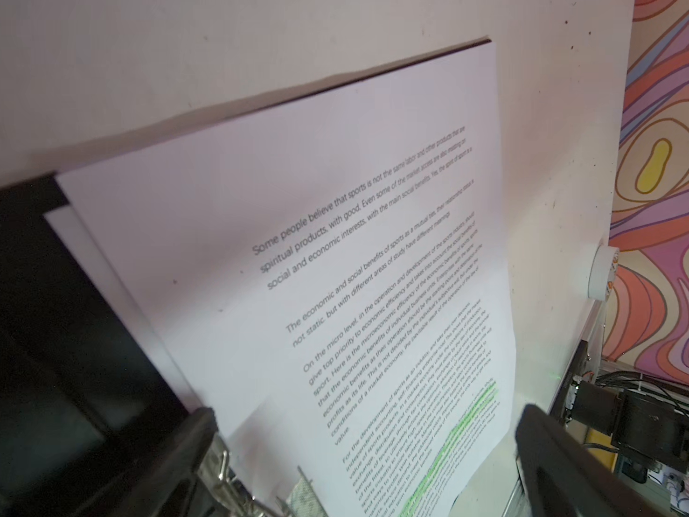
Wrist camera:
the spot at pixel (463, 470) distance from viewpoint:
258 mm
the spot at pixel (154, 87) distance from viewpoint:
79 mm
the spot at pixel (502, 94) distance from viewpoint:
197 mm
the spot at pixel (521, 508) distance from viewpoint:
436 mm
